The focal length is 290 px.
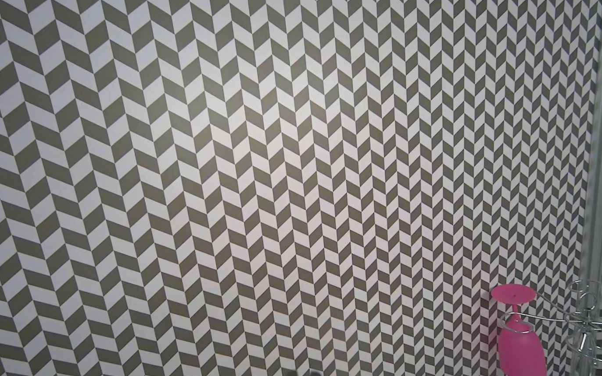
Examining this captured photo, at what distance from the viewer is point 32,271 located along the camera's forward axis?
34.7 cm

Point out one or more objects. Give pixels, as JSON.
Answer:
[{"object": "pink glass", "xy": [520, 352]}]

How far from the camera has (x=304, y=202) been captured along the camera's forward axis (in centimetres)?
46.1

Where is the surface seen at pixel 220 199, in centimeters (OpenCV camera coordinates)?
(-11.4, 1.8, 41.8)

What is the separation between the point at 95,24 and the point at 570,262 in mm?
974

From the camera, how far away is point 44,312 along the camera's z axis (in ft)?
1.161

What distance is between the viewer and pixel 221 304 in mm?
429

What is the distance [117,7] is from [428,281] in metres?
0.615

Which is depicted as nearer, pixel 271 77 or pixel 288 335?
pixel 271 77

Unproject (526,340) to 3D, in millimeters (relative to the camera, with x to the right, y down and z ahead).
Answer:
(437, 278, 569)

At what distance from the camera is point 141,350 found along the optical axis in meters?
0.396

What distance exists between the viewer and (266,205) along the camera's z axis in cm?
44.1

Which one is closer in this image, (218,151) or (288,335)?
(218,151)

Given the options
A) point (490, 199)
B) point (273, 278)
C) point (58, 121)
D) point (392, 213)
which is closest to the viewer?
point (58, 121)

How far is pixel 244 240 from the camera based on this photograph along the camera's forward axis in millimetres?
433

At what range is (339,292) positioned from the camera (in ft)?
1.618

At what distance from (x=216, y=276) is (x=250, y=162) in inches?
6.56

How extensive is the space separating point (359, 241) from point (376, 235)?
3.4 centimetres
